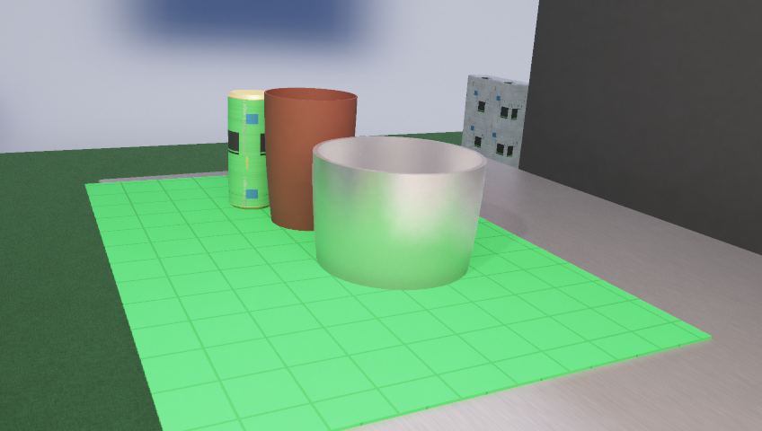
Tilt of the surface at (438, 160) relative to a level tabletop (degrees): 89 degrees
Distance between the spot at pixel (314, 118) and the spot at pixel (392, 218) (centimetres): 17.3 centimeters
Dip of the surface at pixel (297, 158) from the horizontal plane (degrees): 87 degrees
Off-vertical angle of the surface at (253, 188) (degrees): 0 degrees
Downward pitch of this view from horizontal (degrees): 17 degrees
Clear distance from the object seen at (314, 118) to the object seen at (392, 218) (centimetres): 1.6 centimeters
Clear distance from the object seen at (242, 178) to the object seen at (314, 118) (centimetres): 1.0 centimeters
